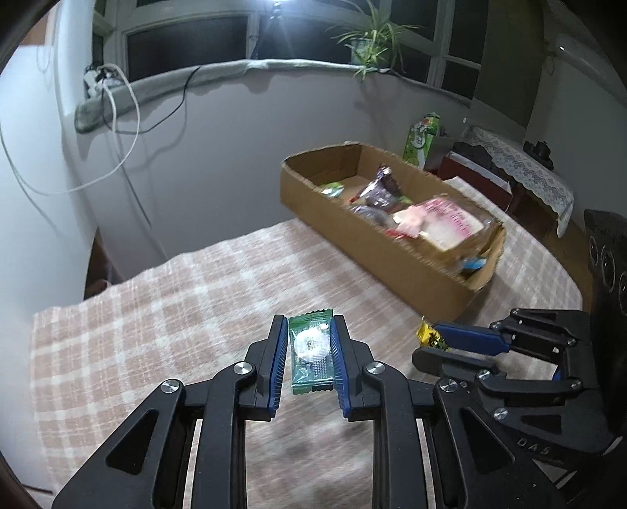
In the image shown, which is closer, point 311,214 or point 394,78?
point 311,214

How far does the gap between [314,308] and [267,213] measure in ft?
1.90

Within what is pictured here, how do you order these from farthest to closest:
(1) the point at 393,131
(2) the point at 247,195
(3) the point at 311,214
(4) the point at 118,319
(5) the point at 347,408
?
(1) the point at 393,131, (2) the point at 247,195, (3) the point at 311,214, (4) the point at 118,319, (5) the point at 347,408

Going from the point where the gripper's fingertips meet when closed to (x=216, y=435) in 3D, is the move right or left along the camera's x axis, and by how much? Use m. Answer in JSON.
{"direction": "left", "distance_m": 0.022}

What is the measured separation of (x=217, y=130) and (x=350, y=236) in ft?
1.54

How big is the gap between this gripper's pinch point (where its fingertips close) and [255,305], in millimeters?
86

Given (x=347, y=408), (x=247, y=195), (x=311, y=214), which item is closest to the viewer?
(x=347, y=408)

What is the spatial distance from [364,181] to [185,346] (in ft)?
1.10

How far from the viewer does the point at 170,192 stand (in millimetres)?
525

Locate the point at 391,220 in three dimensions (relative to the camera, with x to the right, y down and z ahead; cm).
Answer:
(7.9, -3.9, 22.2)

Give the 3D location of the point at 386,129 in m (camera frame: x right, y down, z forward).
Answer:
(0.276, -0.470, 0.737)

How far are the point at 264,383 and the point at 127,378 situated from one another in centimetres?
16.0

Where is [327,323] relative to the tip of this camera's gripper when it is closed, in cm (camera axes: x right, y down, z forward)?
(0.9, -0.2, -0.9)

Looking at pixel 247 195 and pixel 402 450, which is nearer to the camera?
pixel 402 450

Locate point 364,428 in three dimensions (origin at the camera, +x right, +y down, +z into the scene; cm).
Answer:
(3.9, 11.9, 13.8)

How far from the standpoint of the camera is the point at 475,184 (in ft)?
2.25

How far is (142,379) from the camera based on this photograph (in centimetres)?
14.2

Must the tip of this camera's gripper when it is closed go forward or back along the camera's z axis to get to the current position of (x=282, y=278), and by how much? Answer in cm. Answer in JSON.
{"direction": "forward", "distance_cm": 9.6}

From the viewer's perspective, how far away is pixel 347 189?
341 millimetres

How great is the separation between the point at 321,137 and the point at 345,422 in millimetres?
697

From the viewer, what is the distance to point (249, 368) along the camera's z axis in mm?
76

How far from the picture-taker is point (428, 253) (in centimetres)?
21.5

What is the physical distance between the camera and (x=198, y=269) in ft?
0.73

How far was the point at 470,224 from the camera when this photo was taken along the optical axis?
0.23m

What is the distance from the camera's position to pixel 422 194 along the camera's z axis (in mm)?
308

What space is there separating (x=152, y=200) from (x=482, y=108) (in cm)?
146.3

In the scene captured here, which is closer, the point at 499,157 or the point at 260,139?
the point at 260,139
